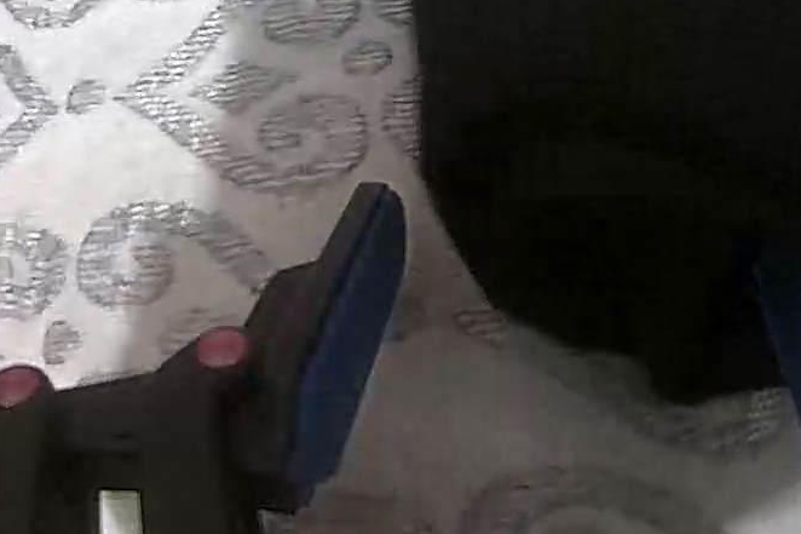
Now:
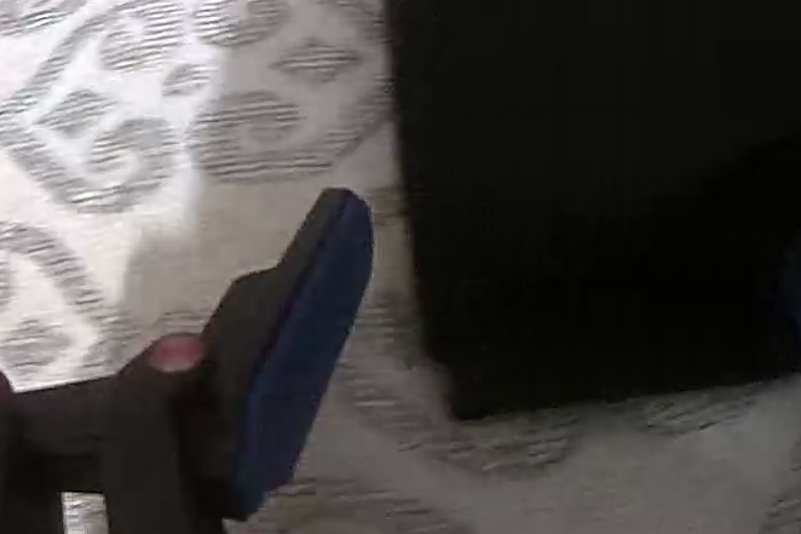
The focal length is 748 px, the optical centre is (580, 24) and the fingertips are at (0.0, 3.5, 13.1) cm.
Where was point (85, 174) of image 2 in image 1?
[255, 153]
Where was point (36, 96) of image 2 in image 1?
[187, 65]
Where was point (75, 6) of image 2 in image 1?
out of view
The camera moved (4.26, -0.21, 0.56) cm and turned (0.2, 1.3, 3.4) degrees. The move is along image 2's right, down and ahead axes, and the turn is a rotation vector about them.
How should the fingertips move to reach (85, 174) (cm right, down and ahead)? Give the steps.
Match in image 1: (255, 153)
Lens distortion: too large to triangulate
Depth by eye ≈ 14.3 cm
Right of the camera ≈ -11.5 cm
Down from the camera ≈ 3.5 cm
Offset = (right, down, depth) − fingertips = (-11.5, 3.5, 14.3) − (0.0, 3.5, 13.1) = (-11.5, 0.0, 1.2) cm
Between the fingers? no
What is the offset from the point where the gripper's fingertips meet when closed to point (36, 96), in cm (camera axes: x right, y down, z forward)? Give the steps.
Match in image 1: (187, 65)
Lens distortion: too large to triangulate
Depth by eye ≈ 15.3 cm
Right of the camera ≈ -13.8 cm
Down from the camera ≈ 1.8 cm
Offset = (right, down, depth) − fingertips = (-13.8, 1.8, 15.3) − (0.0, 3.5, 13.1) = (-13.8, -1.7, 2.2) cm
Between the fingers? no
